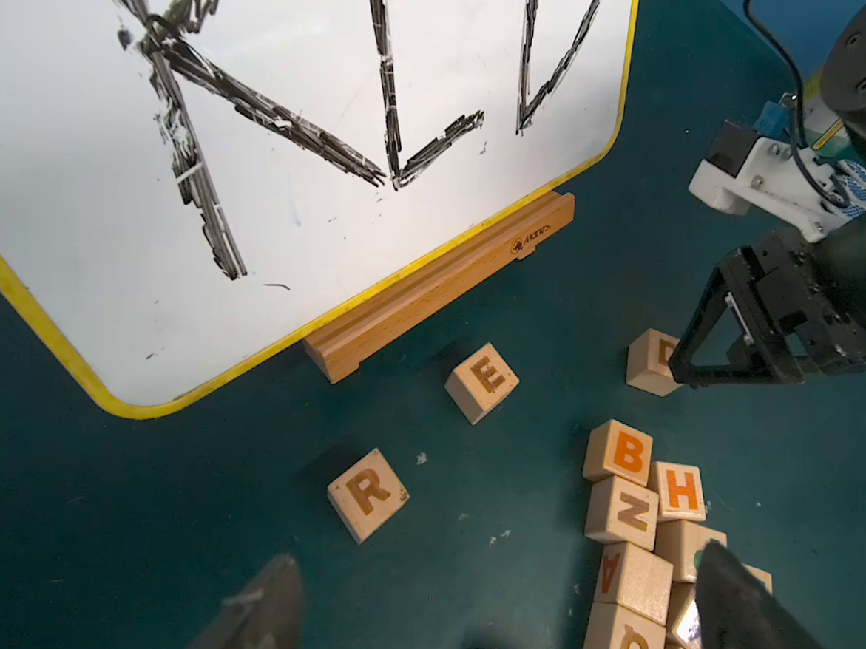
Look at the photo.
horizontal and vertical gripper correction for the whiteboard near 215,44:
left: 4 inches and up: 3 inches
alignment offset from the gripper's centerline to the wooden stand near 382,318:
left: 2 inches and down: 2 inches
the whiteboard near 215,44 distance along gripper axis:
5 inches
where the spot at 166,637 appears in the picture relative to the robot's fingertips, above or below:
below
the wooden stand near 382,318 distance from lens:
10 inches
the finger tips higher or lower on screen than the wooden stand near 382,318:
lower
